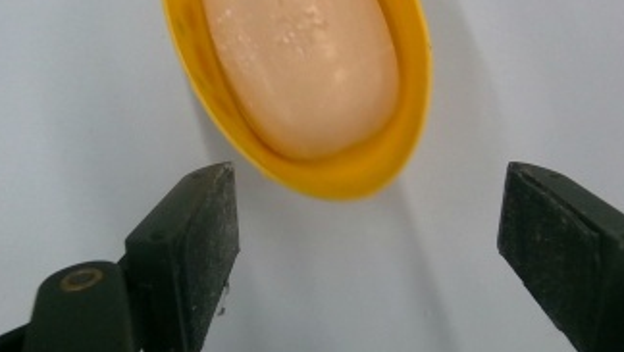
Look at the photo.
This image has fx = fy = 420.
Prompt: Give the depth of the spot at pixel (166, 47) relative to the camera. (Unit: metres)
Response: The depth is 0.191 metres.

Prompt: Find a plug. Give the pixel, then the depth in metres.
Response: I don't see the plug anywhere in the frame.

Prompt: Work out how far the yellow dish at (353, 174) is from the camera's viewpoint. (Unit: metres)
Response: I'd say 0.135 metres.

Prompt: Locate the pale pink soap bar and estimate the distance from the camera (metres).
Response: (301, 47), 0.129 metres

